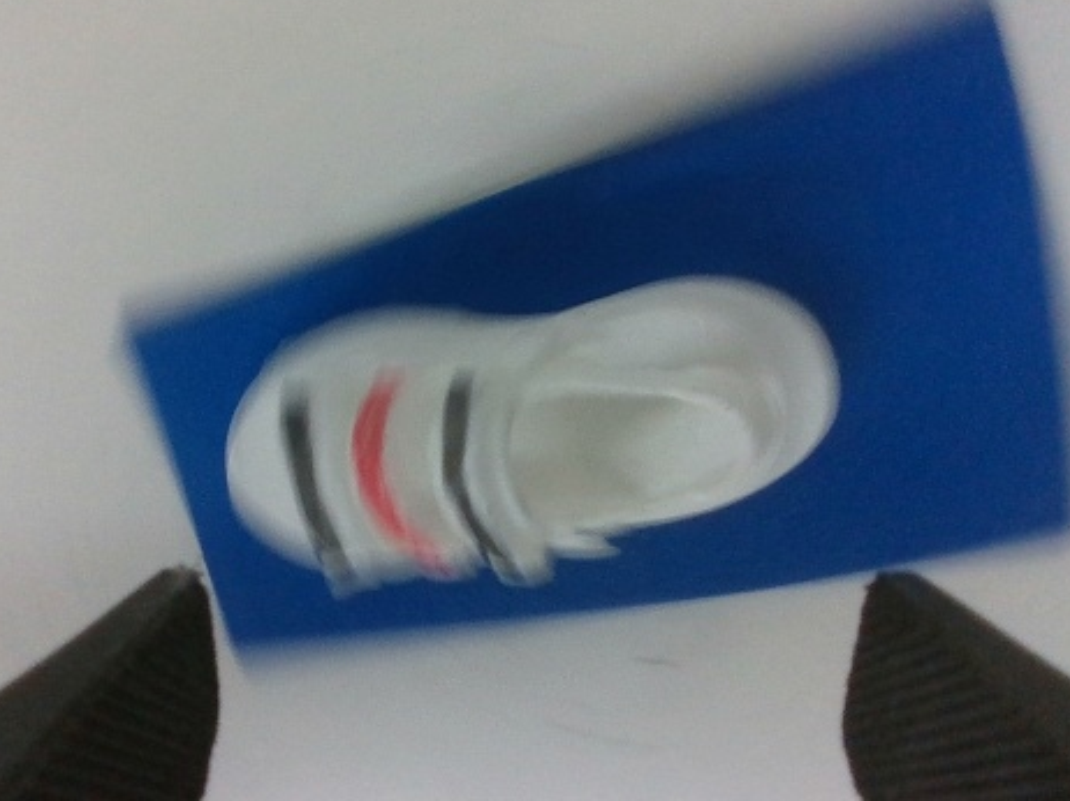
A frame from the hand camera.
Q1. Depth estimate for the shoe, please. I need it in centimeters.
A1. Estimated at 21.1cm.

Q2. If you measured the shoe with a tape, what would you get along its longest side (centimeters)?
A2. About 13.5cm, I think.

